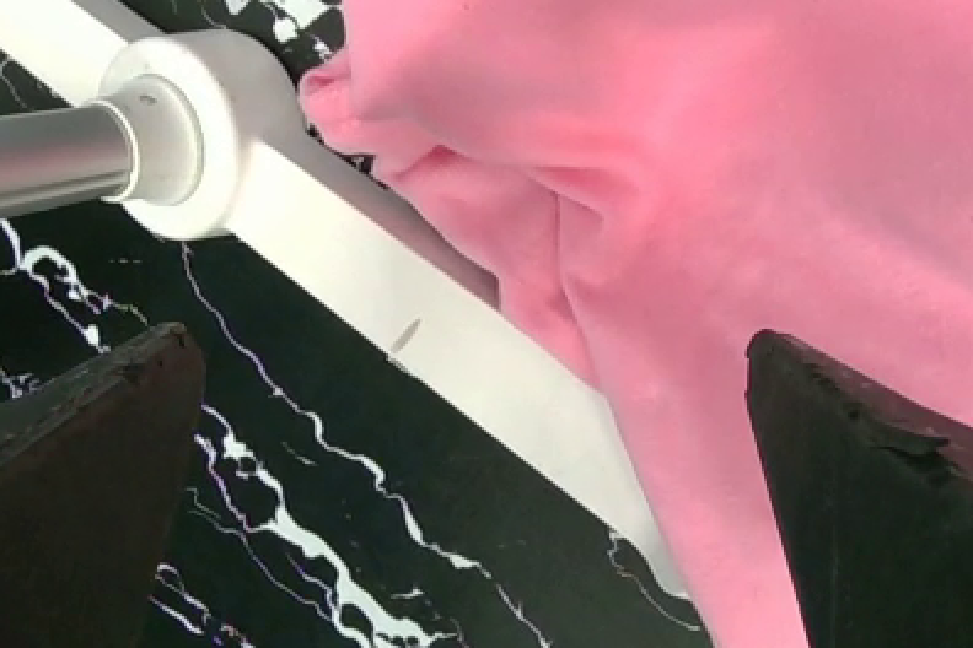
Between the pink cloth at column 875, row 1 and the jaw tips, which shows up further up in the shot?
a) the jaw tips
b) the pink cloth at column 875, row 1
b

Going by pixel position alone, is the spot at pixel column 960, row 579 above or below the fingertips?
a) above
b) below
b

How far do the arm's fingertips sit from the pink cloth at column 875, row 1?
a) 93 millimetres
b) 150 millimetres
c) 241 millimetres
a

